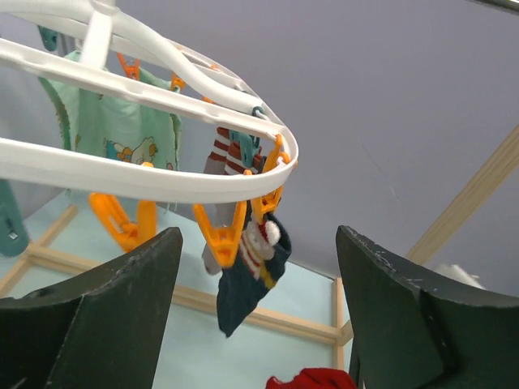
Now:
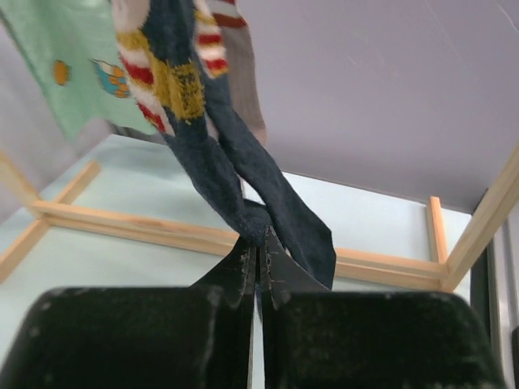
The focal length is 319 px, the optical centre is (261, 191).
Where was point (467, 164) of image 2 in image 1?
hidden
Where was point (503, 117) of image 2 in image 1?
[383, 239]
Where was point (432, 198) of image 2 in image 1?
[338, 279]
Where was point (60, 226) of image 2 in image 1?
[43, 266]
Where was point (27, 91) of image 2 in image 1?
[30, 142]
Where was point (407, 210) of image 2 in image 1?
[319, 283]
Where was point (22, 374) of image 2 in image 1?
on the gripper
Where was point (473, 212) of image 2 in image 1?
hidden
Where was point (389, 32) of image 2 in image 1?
[329, 178]
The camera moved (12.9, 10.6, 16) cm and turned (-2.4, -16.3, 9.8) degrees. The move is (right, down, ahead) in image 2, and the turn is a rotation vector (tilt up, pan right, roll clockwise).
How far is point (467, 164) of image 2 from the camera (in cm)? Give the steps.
In image 1: hidden, so can't triangulate
Depth by eye ~ 45.8 cm
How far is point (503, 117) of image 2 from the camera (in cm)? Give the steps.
In image 1: (383, 239)
Lens distortion: small
With the camera's turn undone = (383, 239) rotated by (2.4, 16.3, -9.8) degrees = (509, 199)
Parallax in y = 199 - 117 = 82 px
Pixels from centre = 199 - 191 = 8 px
Depth = (focal length * move down - pixels from centre * move ahead) / parallax = (319 * 10.6 - 8 * 16) / 82 = (3381.4 - 128) / 82 = 3253.4 / 82 = 39.7 cm
